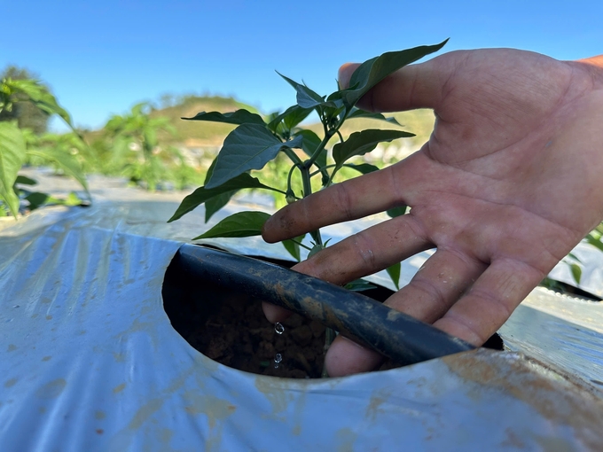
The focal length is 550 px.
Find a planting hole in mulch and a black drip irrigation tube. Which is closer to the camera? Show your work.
Planting hole in mulch: pixel (245, 328), depth ≈ 26.7 cm
Black drip irrigation tube: pixel (321, 303), depth ≈ 19.6 cm
Comparison: 19.6 < 26.7
Closer: black drip irrigation tube
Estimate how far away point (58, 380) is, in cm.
18.1
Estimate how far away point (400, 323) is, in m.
0.182
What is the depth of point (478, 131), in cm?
25.3
